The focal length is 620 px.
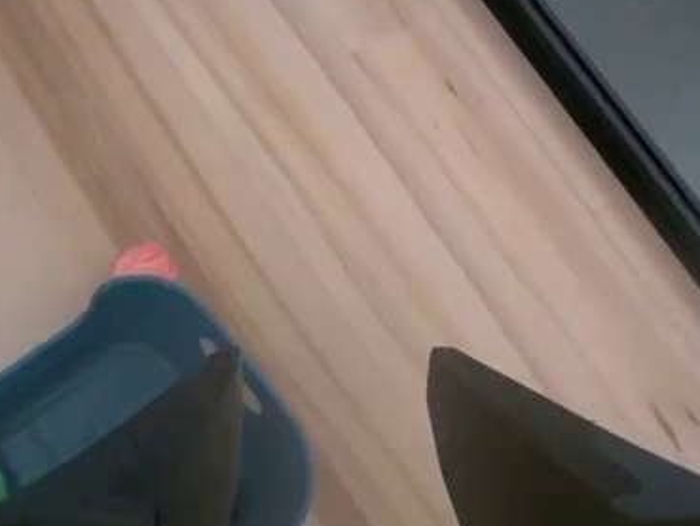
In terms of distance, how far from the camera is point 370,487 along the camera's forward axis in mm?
271

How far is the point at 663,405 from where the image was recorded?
13.67 inches

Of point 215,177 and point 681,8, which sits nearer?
point 215,177

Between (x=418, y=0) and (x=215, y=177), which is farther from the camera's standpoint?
(x=418, y=0)

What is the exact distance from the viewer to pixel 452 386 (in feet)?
0.315

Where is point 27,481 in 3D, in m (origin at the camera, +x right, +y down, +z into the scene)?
(-0.120, 0.081, 0.217)

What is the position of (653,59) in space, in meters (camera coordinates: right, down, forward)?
(0.849, -0.573, 1.822)

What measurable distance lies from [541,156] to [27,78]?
280mm

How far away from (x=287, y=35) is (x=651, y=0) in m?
1.933

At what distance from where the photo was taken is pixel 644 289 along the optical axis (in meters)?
0.369

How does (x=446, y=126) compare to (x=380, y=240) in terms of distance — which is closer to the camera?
(x=380, y=240)

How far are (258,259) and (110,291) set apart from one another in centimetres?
9.1

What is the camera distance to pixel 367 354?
0.290 metres

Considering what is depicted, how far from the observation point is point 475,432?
8.8 centimetres

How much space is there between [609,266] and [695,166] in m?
1.599

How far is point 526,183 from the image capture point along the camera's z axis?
361 mm

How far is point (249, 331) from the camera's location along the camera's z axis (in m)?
0.272
